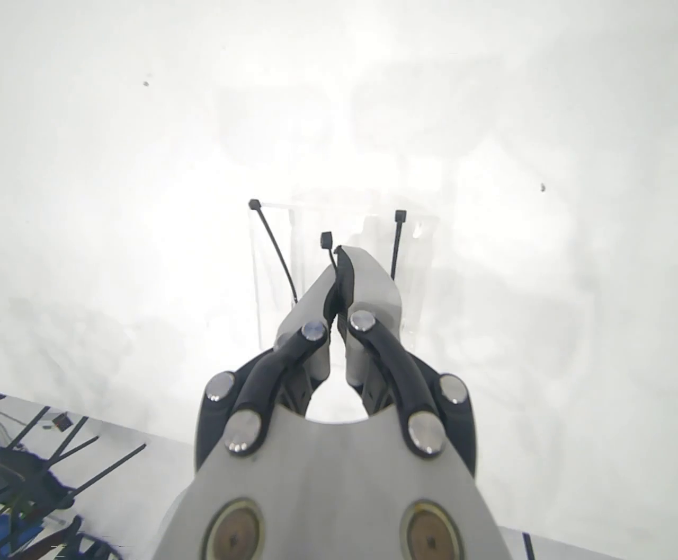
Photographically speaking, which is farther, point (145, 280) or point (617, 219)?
point (145, 280)

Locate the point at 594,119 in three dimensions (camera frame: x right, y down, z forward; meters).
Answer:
(0.112, -0.067, 0.110)

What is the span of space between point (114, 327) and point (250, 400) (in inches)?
11.49

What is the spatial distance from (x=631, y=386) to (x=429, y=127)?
0.202 metres

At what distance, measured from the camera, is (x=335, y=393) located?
0.672 ft

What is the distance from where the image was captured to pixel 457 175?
0.426 feet

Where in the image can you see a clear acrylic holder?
(424, 276)

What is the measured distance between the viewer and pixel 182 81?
0.460 feet

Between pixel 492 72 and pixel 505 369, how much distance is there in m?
0.177

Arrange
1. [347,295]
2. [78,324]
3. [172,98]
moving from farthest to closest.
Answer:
[78,324] > [172,98] > [347,295]

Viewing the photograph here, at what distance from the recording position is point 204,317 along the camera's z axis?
0.696ft

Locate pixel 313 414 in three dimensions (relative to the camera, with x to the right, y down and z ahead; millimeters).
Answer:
(-38, 142, 219)

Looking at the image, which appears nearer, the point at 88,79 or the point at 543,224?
the point at 543,224

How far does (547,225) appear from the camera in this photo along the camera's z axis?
0.129m

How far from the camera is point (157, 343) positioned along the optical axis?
0.790 ft

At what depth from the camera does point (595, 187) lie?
11.9 centimetres

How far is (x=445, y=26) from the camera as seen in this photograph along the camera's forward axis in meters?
0.107

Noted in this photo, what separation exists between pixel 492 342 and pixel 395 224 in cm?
10.5
